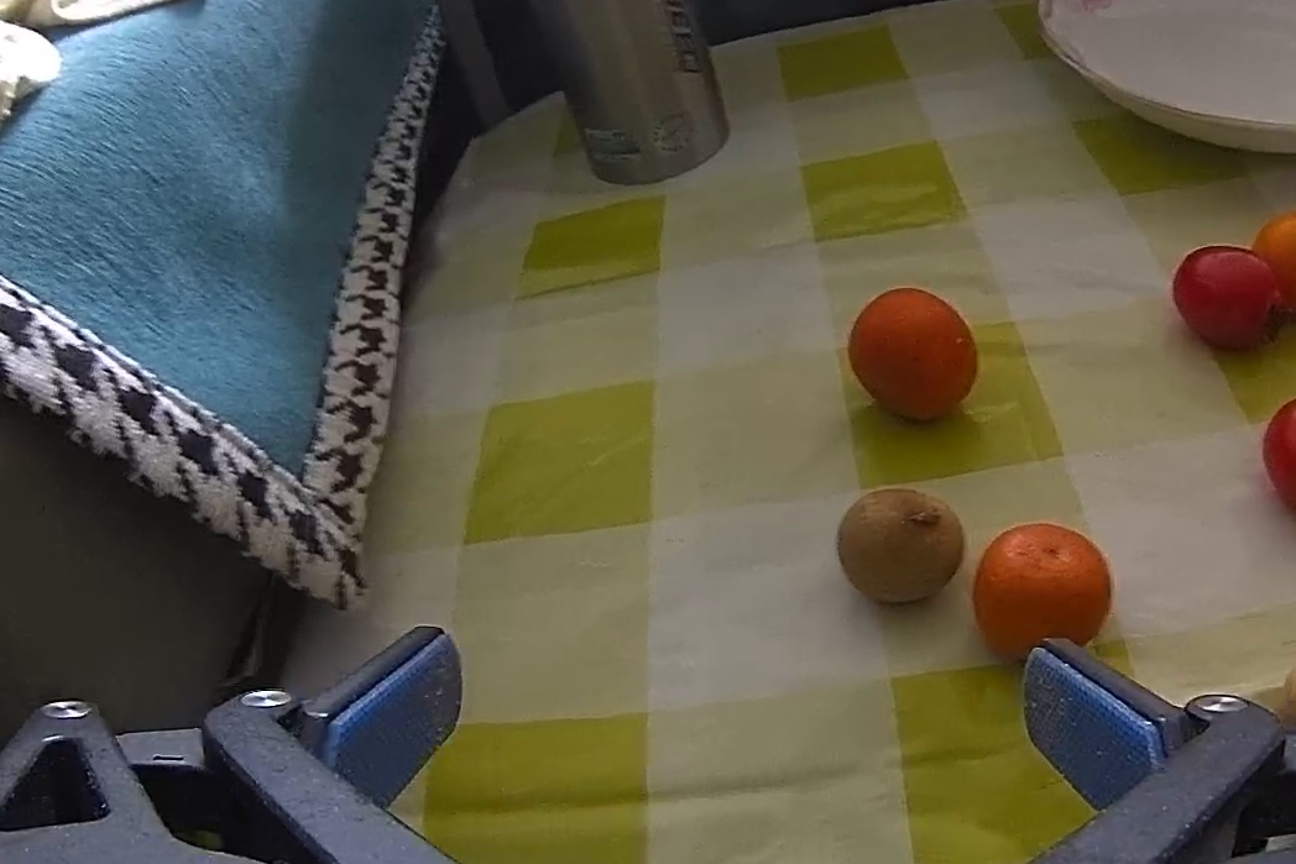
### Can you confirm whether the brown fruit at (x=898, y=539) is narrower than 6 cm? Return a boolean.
True

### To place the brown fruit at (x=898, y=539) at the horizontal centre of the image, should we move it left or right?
Left.

